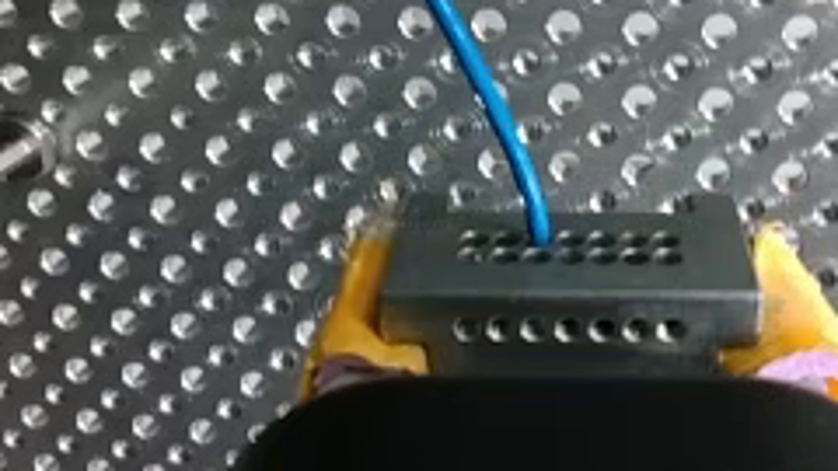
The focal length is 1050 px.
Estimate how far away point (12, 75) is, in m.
0.31
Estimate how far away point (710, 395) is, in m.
0.09
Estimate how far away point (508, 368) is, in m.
0.12
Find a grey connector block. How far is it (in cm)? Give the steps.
Location: (577, 312)
Opposite edges: (378, 286), (755, 286)
Size in pixels = 755 − 378 = 377 px
Physical size ≈ 4.4 cm
Distance from the camera = focal length × physical size ÷ size in pixels = 1050 × 4.4 ÷ 377 = 12.3 cm
